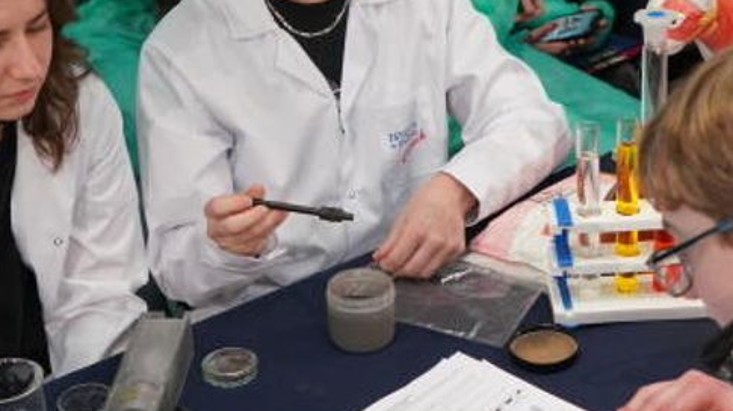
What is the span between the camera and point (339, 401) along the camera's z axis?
147 cm

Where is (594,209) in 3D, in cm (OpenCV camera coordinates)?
(30, 0, 166)

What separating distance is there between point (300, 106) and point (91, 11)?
1131 mm

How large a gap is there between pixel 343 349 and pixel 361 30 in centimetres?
68

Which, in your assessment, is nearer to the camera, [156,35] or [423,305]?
[423,305]

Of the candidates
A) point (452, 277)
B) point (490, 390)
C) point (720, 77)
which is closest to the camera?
point (720, 77)

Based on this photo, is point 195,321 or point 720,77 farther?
point 195,321

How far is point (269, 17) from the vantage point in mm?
2014

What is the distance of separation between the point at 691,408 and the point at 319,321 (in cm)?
50

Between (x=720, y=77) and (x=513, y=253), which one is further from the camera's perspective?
(x=513, y=253)

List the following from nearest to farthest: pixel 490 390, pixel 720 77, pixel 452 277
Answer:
1. pixel 720 77
2. pixel 490 390
3. pixel 452 277

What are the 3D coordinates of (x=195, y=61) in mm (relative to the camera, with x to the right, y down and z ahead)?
(-271, -229, 2006)

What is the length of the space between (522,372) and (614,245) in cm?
24

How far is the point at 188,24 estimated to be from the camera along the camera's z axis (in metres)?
2.03

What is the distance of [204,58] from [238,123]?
0.38 feet

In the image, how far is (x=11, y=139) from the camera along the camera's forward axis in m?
1.90

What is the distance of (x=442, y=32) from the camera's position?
2.19m

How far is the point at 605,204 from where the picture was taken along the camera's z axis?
1684mm

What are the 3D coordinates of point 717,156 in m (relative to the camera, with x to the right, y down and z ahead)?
(0.29, -0.04, 1.04)

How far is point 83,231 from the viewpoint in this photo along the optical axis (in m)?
1.96

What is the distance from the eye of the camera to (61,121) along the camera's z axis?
1.90 meters

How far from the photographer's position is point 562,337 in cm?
155

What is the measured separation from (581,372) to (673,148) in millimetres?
503
